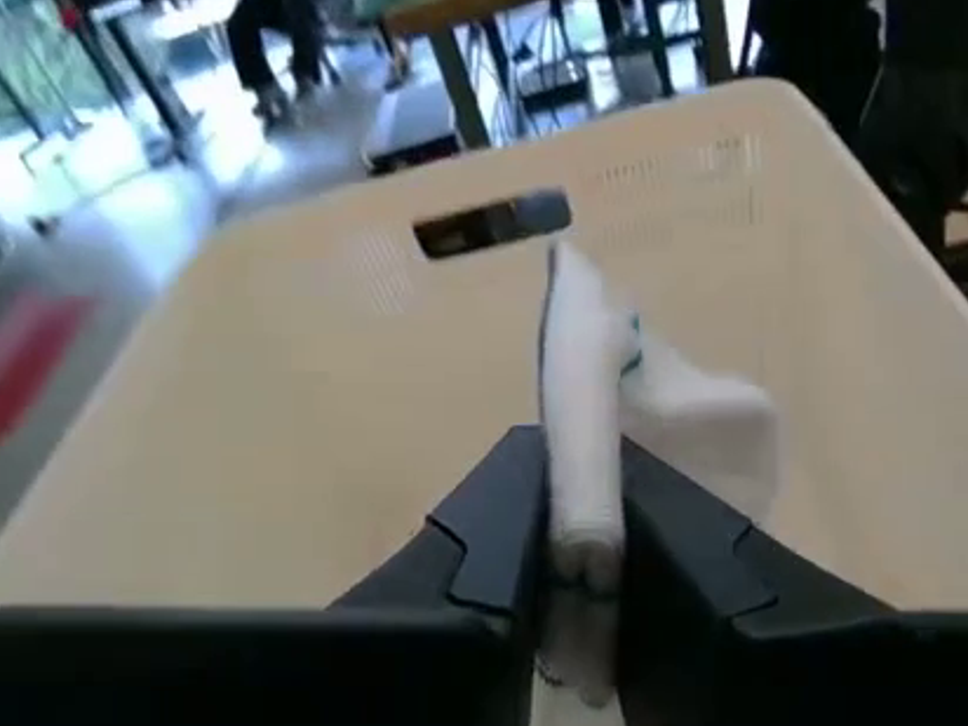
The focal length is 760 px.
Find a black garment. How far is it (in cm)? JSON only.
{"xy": [278, 5], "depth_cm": 360.9}
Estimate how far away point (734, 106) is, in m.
0.32
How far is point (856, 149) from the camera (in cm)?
41.6
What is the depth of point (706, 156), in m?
0.34
